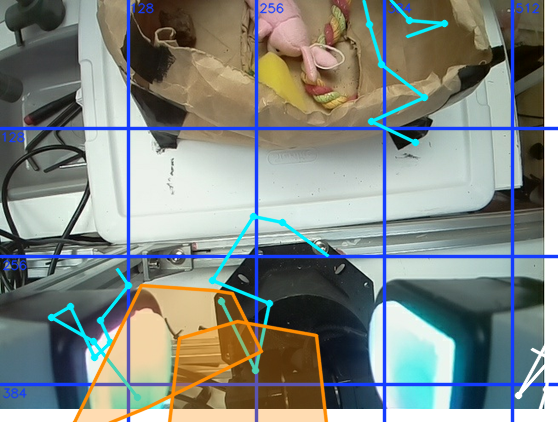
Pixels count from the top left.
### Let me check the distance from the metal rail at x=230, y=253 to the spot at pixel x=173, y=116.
15.3cm

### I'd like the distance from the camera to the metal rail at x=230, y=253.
30.6cm

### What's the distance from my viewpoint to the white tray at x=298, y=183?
29.2cm

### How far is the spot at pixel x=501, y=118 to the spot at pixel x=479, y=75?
18.1cm

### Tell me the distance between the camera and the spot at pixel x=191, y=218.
30.0cm

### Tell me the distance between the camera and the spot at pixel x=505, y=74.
27.6cm

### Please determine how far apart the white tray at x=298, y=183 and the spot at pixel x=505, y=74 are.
26.0cm

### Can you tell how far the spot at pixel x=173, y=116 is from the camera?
22.3cm

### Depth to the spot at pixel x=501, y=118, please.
27.8cm

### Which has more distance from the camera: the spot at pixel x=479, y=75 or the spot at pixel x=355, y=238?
the spot at pixel x=355, y=238

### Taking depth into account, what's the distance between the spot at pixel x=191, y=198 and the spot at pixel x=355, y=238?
17.9cm

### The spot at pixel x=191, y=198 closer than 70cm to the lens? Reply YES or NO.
YES

